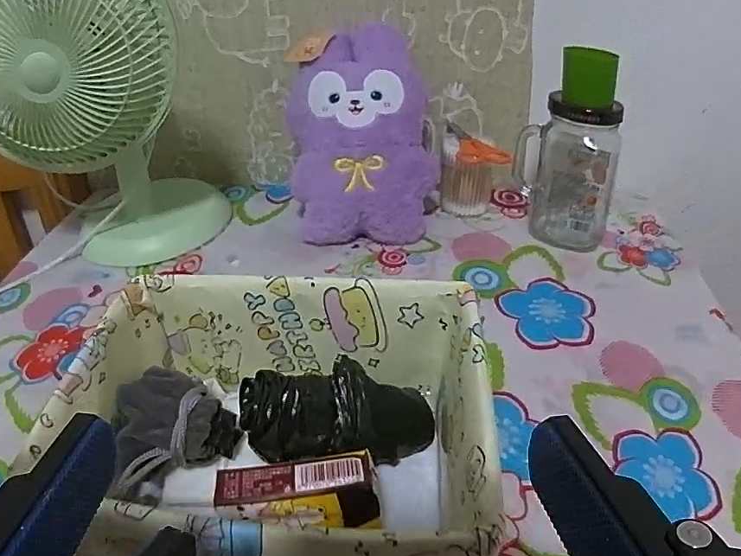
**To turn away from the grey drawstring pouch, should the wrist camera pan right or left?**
right

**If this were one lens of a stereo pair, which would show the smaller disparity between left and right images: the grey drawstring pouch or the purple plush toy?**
the purple plush toy

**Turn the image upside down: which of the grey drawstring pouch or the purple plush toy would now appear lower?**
the purple plush toy

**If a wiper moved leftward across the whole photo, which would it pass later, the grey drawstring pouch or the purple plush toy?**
the grey drawstring pouch

